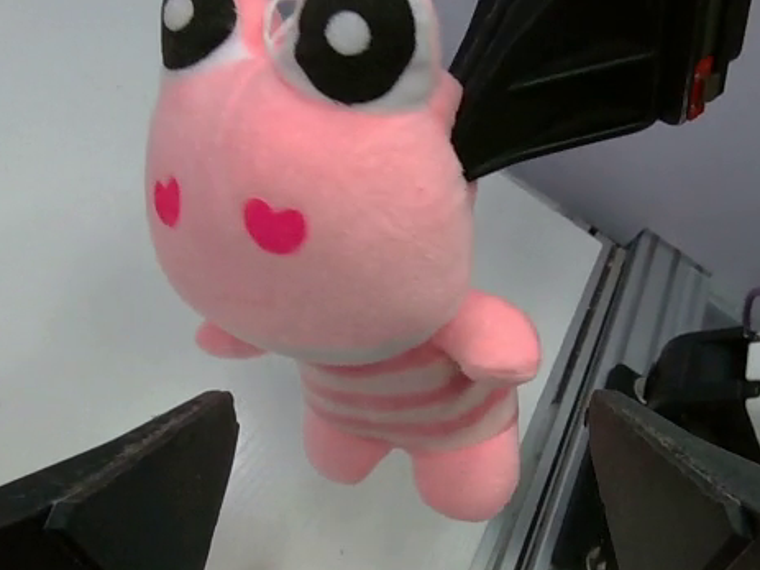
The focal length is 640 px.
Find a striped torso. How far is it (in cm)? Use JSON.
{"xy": [411, 399], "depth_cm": 22.7}
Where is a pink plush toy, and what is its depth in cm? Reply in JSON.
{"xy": [309, 194], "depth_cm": 15.7}
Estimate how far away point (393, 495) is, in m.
0.421
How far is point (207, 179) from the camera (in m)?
0.164
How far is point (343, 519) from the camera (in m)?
0.398
